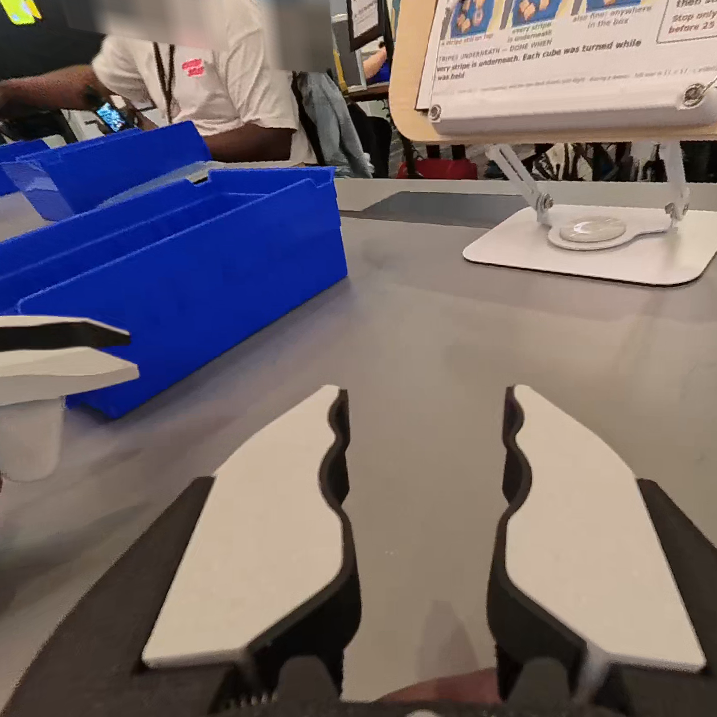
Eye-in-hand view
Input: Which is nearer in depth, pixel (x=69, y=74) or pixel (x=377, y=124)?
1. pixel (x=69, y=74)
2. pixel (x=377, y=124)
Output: 1
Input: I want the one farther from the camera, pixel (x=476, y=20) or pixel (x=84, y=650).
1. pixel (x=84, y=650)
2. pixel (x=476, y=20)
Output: 2
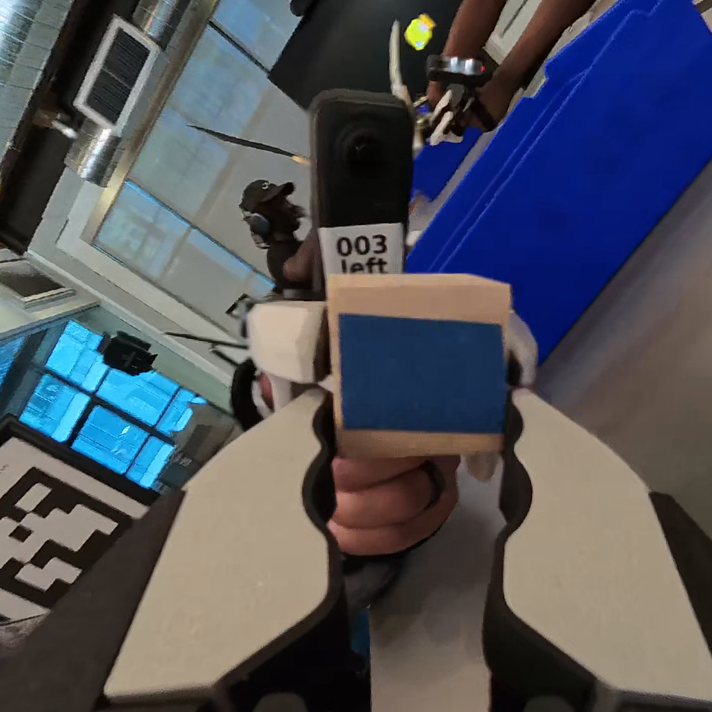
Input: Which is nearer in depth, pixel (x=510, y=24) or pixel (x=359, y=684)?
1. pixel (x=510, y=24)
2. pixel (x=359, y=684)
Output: 2
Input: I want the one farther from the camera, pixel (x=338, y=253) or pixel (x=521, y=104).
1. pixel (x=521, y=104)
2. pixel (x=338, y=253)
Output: 1
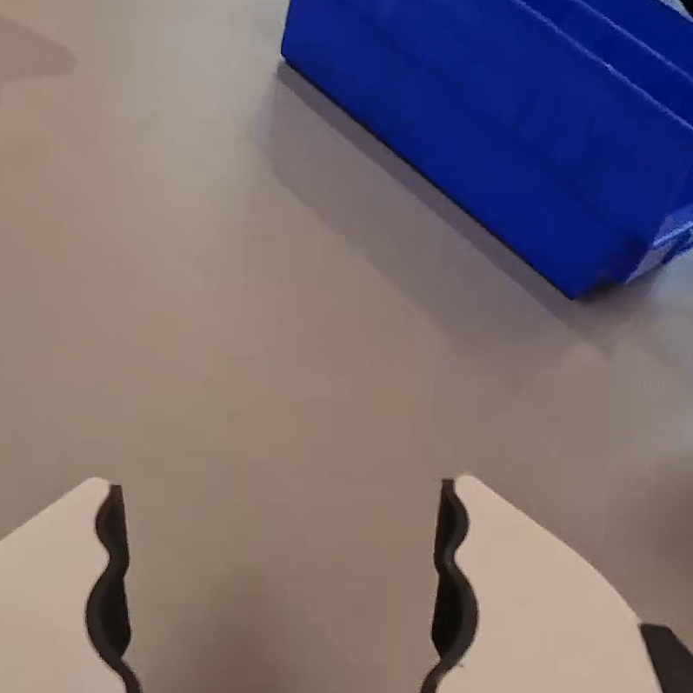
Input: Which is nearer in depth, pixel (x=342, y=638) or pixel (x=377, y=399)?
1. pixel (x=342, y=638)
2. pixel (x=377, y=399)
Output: 1
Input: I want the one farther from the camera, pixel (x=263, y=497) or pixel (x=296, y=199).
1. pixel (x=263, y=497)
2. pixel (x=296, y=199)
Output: 2
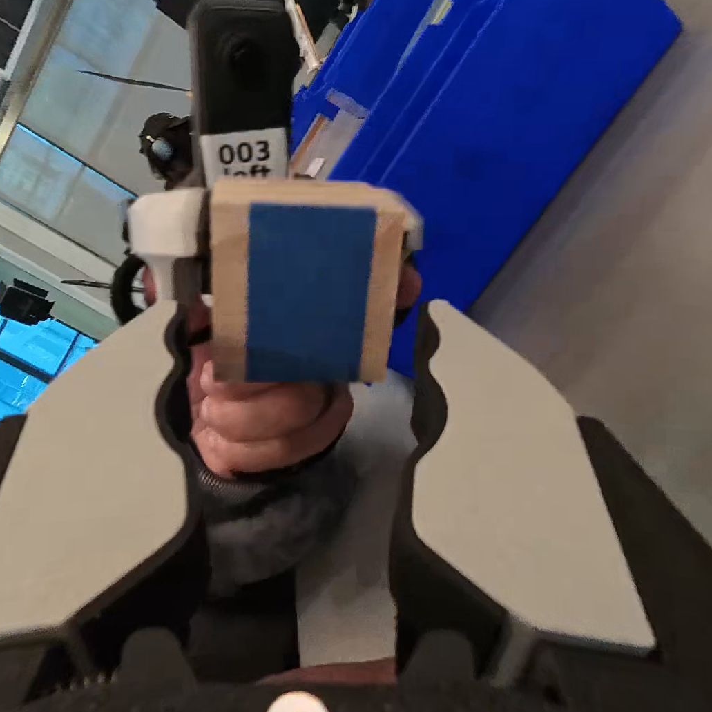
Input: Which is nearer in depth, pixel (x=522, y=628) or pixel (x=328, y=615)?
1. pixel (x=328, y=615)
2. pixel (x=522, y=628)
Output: 2
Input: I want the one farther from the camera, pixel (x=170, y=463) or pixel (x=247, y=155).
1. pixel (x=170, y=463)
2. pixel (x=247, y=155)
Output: 2
